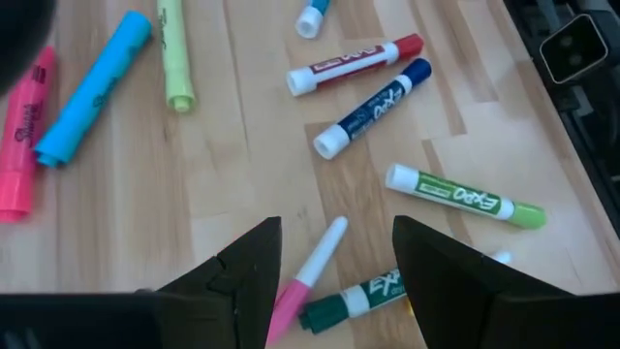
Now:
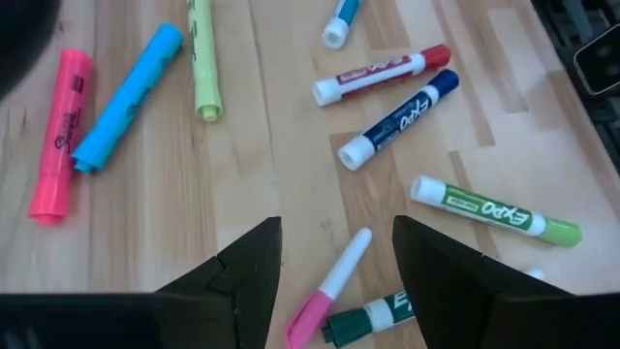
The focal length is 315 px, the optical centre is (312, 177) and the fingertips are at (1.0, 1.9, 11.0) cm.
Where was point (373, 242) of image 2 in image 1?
[349, 231]
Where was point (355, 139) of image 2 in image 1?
[329, 128]
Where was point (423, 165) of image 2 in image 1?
[397, 153]
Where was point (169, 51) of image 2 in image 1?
[137, 40]
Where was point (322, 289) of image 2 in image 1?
[299, 278]
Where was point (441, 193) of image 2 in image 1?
[414, 180]
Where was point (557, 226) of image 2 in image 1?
[524, 210]
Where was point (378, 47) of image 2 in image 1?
[351, 36]
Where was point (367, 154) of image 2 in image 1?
[342, 143]
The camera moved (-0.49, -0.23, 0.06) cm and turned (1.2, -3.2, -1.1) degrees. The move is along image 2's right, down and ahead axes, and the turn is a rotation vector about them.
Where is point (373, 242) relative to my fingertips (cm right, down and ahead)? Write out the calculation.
In image 1: (349, 231)
Lens distortion: small
With the camera's turn undone = (349, 231) rotated by (-1.2, 3.2, 1.1) degrees = (366, 239)
Shift in x = 366 − 373 = -7 px, too small to triangulate
Depth ≈ 21.2 cm
Right of the camera = (x − centre x) × depth ÷ focal length = (373 − 312) × 21.2 ÷ 315 = 4.1 cm
Down from the camera = (y − centre y) × depth ÷ focal length = (242 − 177) × 21.2 ÷ 315 = 4.4 cm
From the fingertips = (right, down, depth) − fingertips = (4.1, 4.4, 21.2) − (1.0, 1.9, 11.0) = (3.1, 2.5, 10.2) cm
If I closed now, would that point be between the fingertips? no
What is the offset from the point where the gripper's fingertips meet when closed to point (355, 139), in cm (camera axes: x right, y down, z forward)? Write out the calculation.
In image 1: (329, 128)
Lens distortion: small
With the camera's turn undone = (329, 128) rotated by (-1.2, 3.2, 1.1) degrees = (348, 135)
Shift in x = 348 − 355 = -7 px, too small to triangulate
Depth ≈ 21.9 cm
Right of the camera = (x − centre x) × depth ÷ focal length = (355 − 312) × 21.9 ÷ 315 = 3.0 cm
Down from the camera = (y − centre y) × depth ÷ focal length = (139 − 177) × 21.9 ÷ 315 = -2.6 cm
From the fingertips = (right, down, depth) − fingertips = (3.0, -2.6, 21.9) − (1.0, 1.9, 11.0) = (2.0, -4.5, 10.9) cm
If I closed now, would that point be between the fingertips? no
